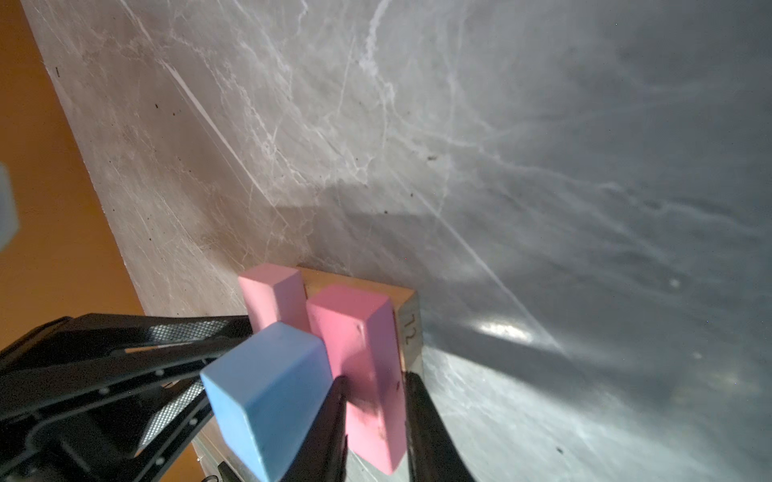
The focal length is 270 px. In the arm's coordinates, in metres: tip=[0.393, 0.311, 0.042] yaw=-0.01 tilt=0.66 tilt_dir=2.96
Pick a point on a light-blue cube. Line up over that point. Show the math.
Light-blue cube: at (269, 382)
Going straight down, the gripper lands at: (374, 388)
Error right in the picture: about -0.020 m
Error up in the picture: about 0.012 m
Picture right, in the arm's axes = (cos(yaw), sin(yaw)) = (cos(-0.01), sin(-0.01)) = (1.000, -0.010)
Picture up, in the arm's axes = (-sin(yaw), cos(yaw)) = (0.010, 1.000)
Move = error right * picture right + error up * picture up = -0.020 * (1.000, -0.010) + 0.012 * (0.010, 1.000) = (-0.020, 0.012) m
Target = tip + move = (0.393, 0.311) + (-0.020, 0.012) = (0.373, 0.323) m
Distance to move = sqrt((-0.020)^2 + 0.012^2) = 0.023 m
Lined up before the move (within 0.02 m)? 0.023 >= 0.02, so no
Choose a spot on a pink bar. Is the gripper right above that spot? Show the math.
Pink bar: at (272, 283)
Going straight down, the gripper lands at: (374, 388)
Error right in the picture: about -0.049 m
Error up in the picture: about 0.024 m
Picture right, in the arm's axes = (cos(yaw), sin(yaw)) = (cos(-0.01), sin(-0.01)) = (1.000, -0.010)
Picture up, in the arm's axes = (-sin(yaw), cos(yaw)) = (0.010, 1.000)
Move = error right * picture right + error up * picture up = -0.049 * (1.000, -0.010) + 0.024 * (0.010, 1.000) = (-0.049, 0.024) m
Target = tip + move = (0.393, 0.311) + (-0.049, 0.024) = (0.344, 0.335) m
Distance to move = sqrt((-0.049)^2 + 0.024^2) = 0.055 m
Lined up (within 0.02 m)? 0.055 >= 0.02, so no
